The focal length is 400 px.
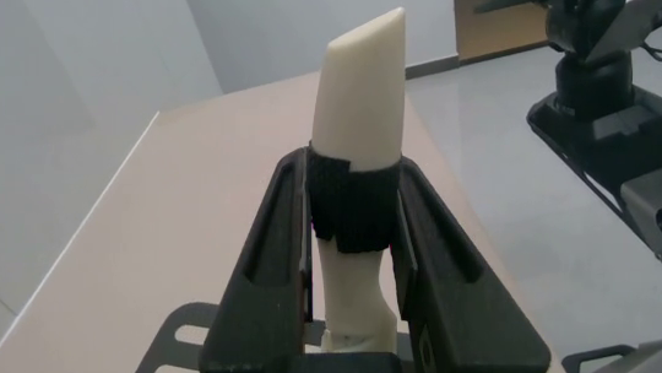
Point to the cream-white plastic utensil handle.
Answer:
[358, 69]

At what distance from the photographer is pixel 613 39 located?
48.2cm

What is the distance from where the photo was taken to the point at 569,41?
1.623 ft

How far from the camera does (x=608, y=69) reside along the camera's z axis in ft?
1.663

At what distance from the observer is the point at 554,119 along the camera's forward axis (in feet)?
1.873

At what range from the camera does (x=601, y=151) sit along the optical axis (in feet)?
1.650

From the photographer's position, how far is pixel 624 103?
1.726ft
